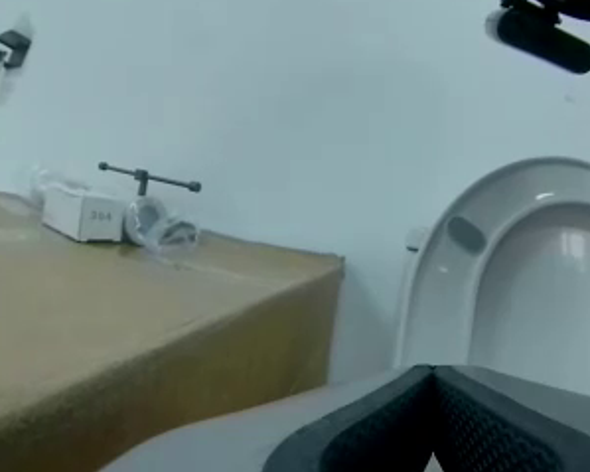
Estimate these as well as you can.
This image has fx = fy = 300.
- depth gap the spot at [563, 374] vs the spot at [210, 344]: 38 millimeters
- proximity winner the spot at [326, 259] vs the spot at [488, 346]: the spot at [488, 346]
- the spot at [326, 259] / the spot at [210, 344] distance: 330 millimeters
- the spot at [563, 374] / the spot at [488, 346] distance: 92 millimeters
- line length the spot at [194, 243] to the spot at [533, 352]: 441 millimeters
